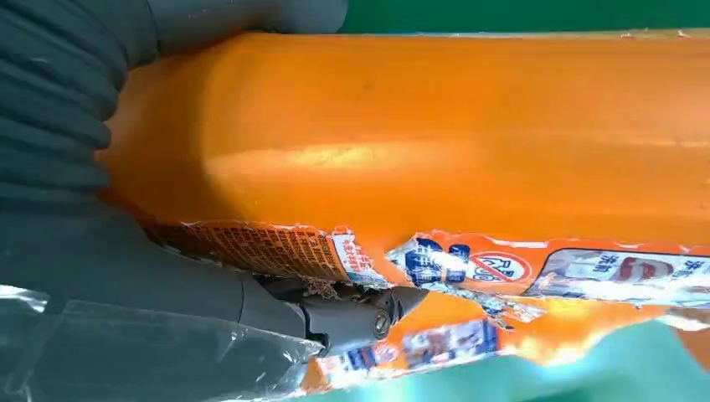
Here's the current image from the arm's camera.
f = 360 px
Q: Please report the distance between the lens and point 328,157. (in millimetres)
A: 82 mm
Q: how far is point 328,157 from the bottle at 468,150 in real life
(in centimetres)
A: 3.0 cm
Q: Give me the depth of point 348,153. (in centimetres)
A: 8.1 cm
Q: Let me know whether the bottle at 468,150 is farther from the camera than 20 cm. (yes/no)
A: no
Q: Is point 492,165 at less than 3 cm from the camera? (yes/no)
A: no
